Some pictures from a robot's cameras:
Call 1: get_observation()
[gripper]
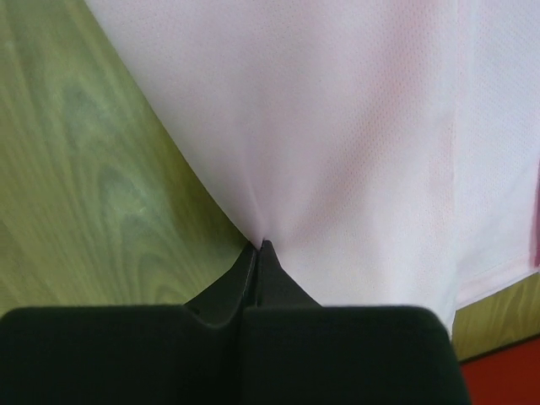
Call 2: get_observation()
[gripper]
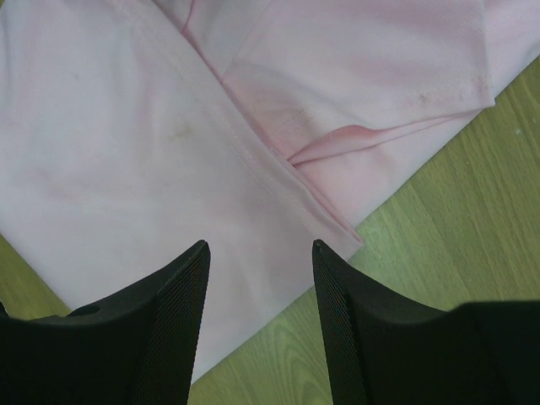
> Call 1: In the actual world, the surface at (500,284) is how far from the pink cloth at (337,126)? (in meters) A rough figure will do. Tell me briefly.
Roughly 0.16 m in a straight line.
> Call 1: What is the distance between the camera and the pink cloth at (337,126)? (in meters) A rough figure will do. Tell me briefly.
That's 0.13 m.
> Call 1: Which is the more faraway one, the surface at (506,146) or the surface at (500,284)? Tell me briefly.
The surface at (500,284) sits farther back.
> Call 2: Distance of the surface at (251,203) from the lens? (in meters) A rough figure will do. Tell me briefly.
0.21 m from the camera.
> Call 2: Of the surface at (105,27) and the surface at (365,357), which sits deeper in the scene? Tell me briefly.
Farther: the surface at (105,27)
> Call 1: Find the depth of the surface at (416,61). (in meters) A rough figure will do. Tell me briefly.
I'd estimate 0.12 m.
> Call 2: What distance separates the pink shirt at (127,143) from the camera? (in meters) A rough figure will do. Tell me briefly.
Close to 0.22 m.
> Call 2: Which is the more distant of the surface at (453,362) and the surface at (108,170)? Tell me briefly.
The surface at (108,170), by depth.
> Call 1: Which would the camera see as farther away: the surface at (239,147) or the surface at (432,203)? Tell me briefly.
I'd go with the surface at (432,203).
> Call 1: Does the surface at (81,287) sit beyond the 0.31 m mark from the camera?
No
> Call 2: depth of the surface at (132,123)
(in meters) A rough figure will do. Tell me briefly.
It's about 0.22 m away.
